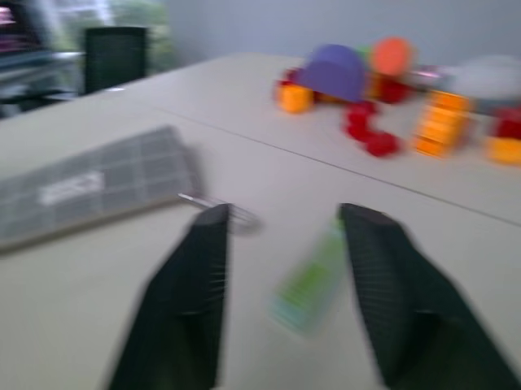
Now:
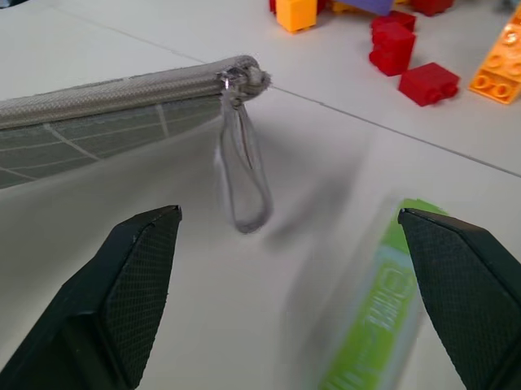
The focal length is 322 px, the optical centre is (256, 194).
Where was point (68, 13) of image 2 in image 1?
[131, 100]
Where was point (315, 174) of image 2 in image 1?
[294, 194]
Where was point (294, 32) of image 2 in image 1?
[293, 113]
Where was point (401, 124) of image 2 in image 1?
[360, 168]
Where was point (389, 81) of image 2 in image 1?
[356, 143]
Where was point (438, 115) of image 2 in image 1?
[387, 163]
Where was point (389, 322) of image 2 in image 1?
[328, 267]
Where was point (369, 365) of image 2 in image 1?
[311, 288]
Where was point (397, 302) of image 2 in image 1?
[335, 257]
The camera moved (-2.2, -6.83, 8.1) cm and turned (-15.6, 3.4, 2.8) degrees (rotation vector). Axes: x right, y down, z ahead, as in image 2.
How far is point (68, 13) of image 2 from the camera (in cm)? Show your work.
In image 1: (131, 100)
Lens distortion: small
With the camera's turn undone = (131, 100) rotated by (15.6, -3.4, -2.8) degrees = (83, -2)
Disparity in x = 83 - 68 = 15 px
Pixels from centre = 83 - 256 = -173 px
Depth = (focal length · move right - pixels from centre · move ahead) / disparity = (322 · (-2.2) - (-173) · 8.1) / 15 = (-708.4 - (-1401.3)) / 15 = 692.9 / 15 = 46.2 cm
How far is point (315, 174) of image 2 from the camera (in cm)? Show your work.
In image 1: (294, 194)
Lens distortion: small
With the camera's turn undone = (294, 194) rotated by (15.6, -3.4, -2.8) degrees = (273, 103)
Disparity in y = 103 - 174 = -71 px
Pixels from centre = 103 - 194 = -91 px
Depth = (focal length · move down - pixels from centre · move ahead) / disparity = (322 · (-6.83) - (-91) · 8.1) / (-71) = (-2199.26 - (-737.1)) / (-71) = -1462.16 / (-71) = 20.6 cm
